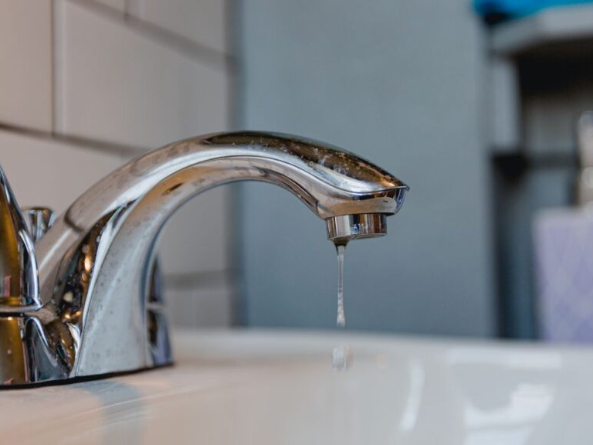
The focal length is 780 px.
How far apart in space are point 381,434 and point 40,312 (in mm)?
189

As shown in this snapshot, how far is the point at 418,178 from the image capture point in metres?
0.66

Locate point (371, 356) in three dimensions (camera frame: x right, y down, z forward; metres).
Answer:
(0.05, 0.08, 0.47)

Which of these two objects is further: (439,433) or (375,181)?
(439,433)

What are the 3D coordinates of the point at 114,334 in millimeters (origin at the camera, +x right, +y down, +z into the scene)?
(-85, 52, 369)

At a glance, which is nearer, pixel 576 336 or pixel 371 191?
pixel 371 191

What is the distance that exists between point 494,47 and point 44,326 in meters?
0.46

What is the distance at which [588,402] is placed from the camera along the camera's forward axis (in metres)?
0.42

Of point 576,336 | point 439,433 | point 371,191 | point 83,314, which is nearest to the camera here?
point 371,191

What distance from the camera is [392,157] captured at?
67cm

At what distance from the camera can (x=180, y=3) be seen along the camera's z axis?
25.5 inches

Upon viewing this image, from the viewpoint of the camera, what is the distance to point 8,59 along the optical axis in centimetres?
46

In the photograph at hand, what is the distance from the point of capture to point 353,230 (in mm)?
302

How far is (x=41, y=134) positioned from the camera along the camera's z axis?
19.4 inches

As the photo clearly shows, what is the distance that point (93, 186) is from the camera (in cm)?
35

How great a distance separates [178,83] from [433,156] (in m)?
0.22

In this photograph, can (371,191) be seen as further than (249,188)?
No

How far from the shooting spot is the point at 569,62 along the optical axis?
0.69 metres

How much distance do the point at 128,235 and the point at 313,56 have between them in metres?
0.38

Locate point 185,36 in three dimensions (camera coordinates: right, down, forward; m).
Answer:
(-0.09, -0.15, 0.65)

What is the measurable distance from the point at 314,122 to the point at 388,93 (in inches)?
2.8

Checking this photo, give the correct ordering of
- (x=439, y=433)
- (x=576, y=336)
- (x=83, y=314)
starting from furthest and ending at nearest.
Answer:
(x=576, y=336), (x=439, y=433), (x=83, y=314)

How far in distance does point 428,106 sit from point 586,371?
0.30 m
